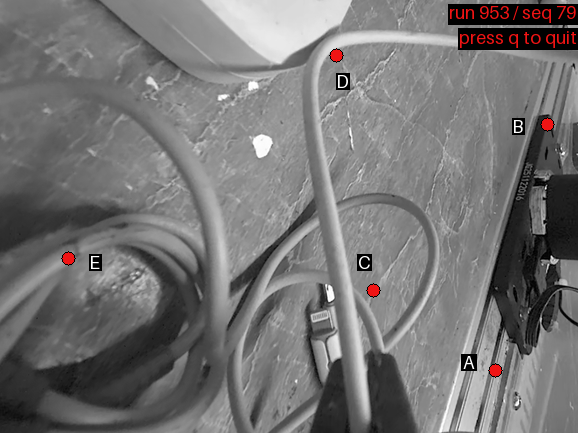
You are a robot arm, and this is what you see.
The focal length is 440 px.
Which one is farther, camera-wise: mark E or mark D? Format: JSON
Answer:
{"result": "mark D"}
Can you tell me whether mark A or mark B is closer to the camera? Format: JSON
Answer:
{"result": "mark A"}
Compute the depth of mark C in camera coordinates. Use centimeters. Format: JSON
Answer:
{"result_cm": 17.8}
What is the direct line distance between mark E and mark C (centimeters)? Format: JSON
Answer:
{"result_cm": 11.9}
